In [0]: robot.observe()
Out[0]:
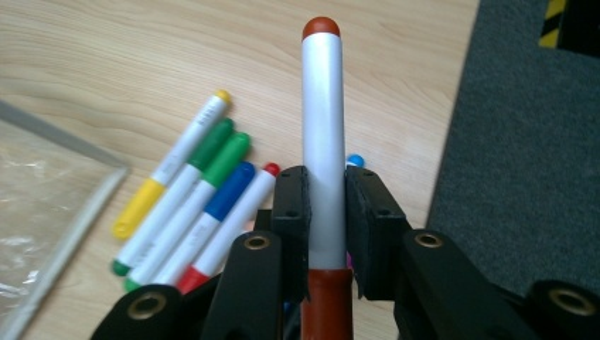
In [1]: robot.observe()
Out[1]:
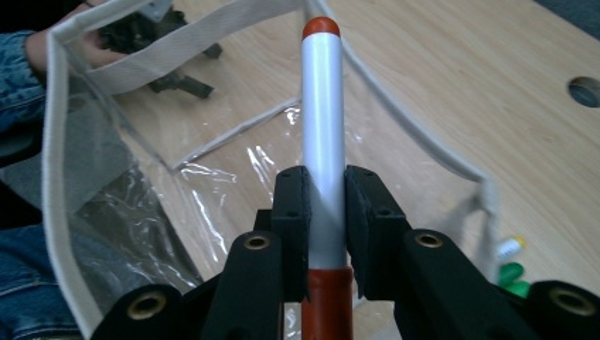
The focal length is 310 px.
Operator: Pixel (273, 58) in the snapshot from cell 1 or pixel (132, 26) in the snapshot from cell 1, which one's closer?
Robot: The nearer one is pixel (132, 26) in the snapshot from cell 1.
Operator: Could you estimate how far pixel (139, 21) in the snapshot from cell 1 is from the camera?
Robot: It's roughly 35.8 cm from the lens.
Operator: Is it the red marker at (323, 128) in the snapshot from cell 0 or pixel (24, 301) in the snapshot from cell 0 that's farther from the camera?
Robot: Pixel (24, 301) in the snapshot from cell 0, I'd say.
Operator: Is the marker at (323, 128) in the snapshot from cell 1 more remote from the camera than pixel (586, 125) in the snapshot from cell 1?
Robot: no
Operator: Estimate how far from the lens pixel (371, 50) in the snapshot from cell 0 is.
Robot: About 27.6 cm.
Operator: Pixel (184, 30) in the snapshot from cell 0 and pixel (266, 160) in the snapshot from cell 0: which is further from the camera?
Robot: Pixel (184, 30) in the snapshot from cell 0 is more distant.
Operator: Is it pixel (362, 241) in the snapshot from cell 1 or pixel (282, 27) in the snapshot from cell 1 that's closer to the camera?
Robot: Pixel (362, 241) in the snapshot from cell 1 is closer to the camera.
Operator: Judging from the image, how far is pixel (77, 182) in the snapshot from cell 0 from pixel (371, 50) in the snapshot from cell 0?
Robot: Straight line: 27.0 cm.
